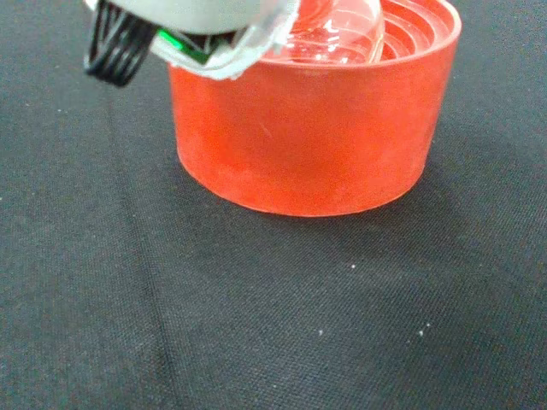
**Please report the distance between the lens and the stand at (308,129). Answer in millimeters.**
Estimated at 145 mm.

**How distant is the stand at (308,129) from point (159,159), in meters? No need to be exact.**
Around 0.06 m.

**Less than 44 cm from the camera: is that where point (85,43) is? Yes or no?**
yes

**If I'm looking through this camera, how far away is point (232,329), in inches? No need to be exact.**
Depth: 5 in.

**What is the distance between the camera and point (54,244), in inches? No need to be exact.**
Estimated at 6 in.

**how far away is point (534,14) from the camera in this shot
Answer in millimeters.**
It's roughly 327 mm from the lens.

